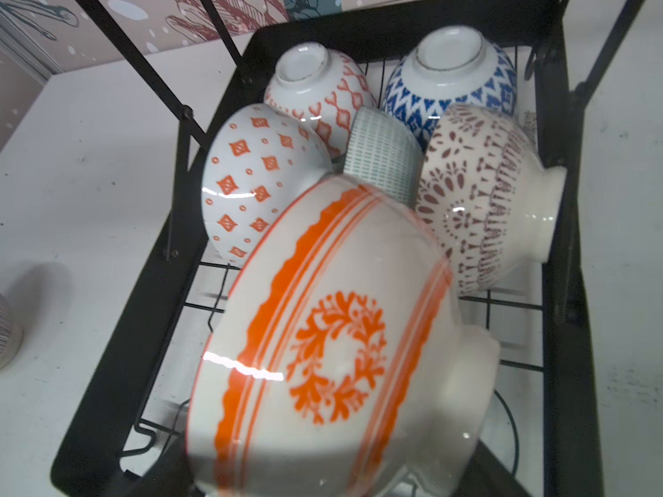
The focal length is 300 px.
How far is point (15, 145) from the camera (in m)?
0.54
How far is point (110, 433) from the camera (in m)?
0.22
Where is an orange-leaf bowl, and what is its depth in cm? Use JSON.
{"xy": [332, 345], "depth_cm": 6.7}
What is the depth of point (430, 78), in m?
0.23
